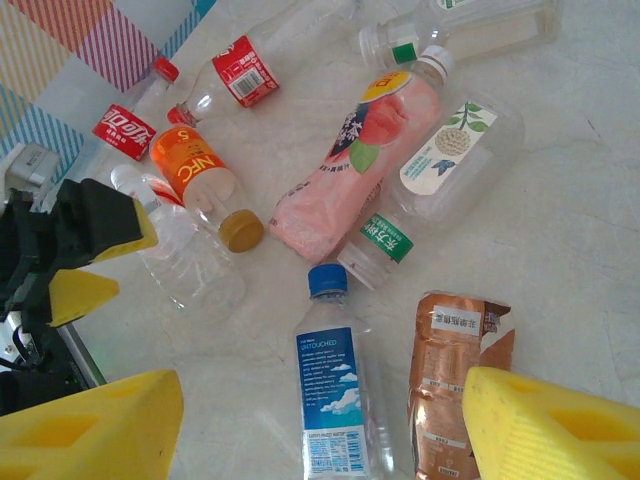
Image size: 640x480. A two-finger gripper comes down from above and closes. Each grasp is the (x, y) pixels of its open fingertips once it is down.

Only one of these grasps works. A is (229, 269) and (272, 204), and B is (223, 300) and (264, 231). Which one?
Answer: A

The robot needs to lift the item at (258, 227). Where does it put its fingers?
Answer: [[227, 258], [270, 210]]

